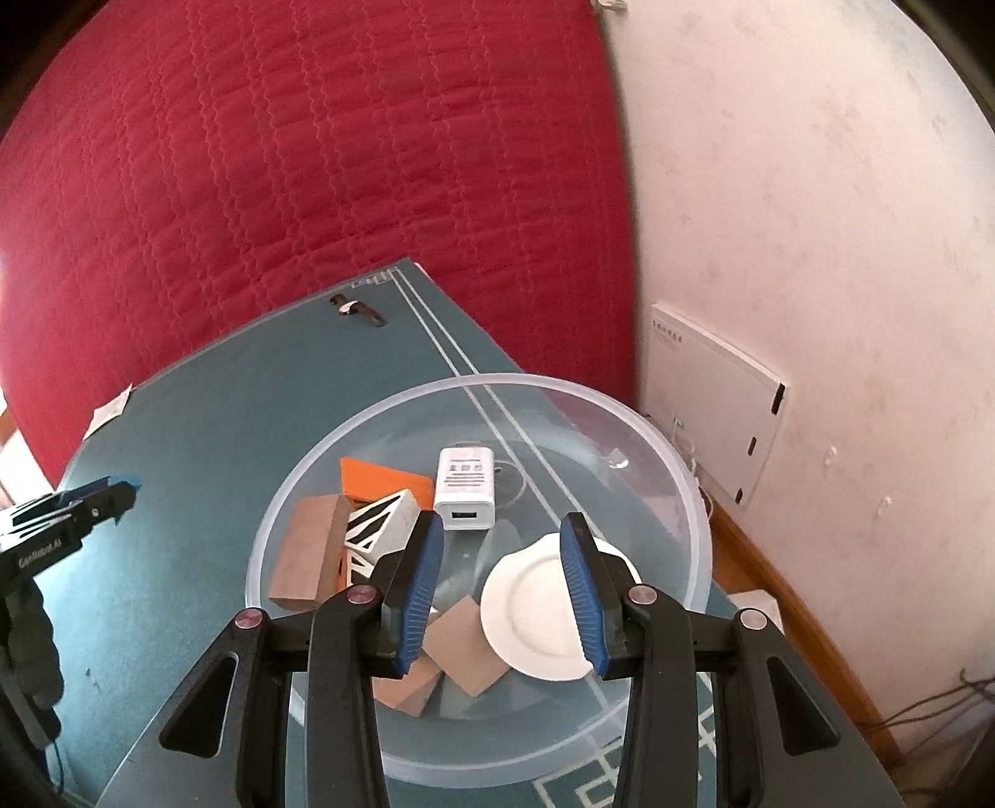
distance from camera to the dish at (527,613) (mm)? 143 mm
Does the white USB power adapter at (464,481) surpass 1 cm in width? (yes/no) yes
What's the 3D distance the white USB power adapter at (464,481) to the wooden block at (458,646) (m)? 0.083 m
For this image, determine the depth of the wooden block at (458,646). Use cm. 13.7 cm
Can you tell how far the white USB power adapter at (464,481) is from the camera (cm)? 19.3 cm
